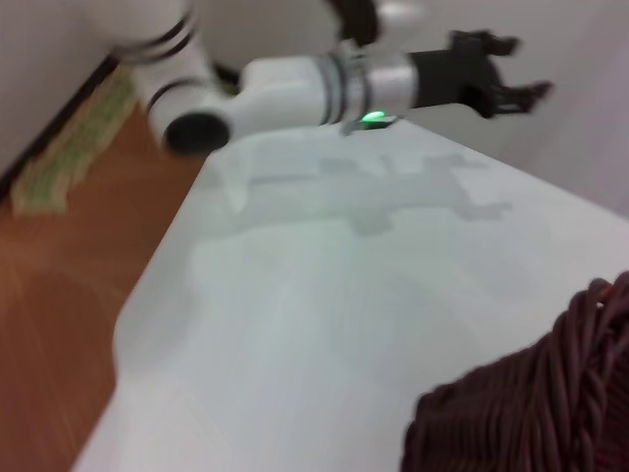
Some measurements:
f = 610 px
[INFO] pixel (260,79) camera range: 51cm
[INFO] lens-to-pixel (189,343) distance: 50cm
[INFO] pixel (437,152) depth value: 76cm
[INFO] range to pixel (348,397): 51cm
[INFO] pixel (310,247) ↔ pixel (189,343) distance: 16cm
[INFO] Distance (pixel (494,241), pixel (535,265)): 5cm
